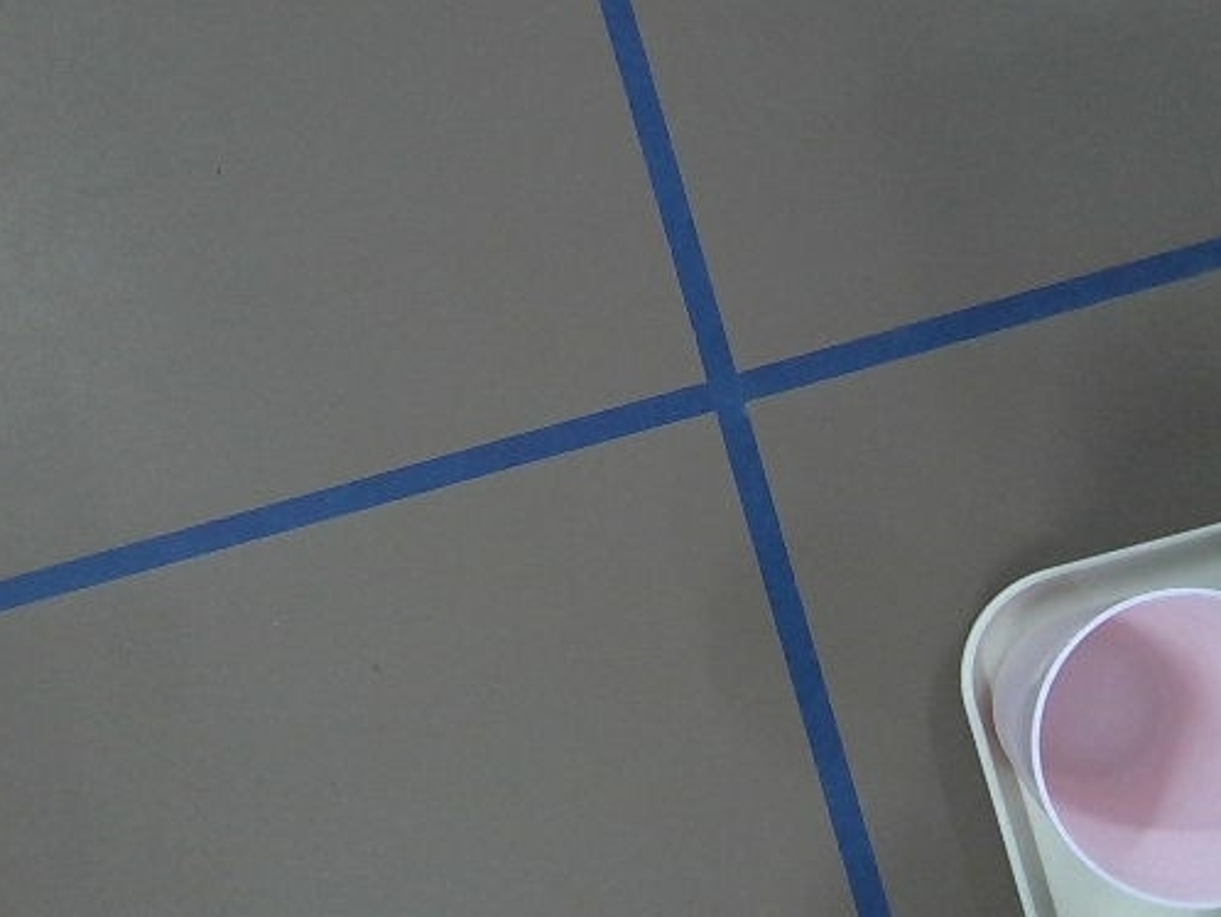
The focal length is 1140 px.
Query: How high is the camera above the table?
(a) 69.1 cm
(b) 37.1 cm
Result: (b) 37.1 cm
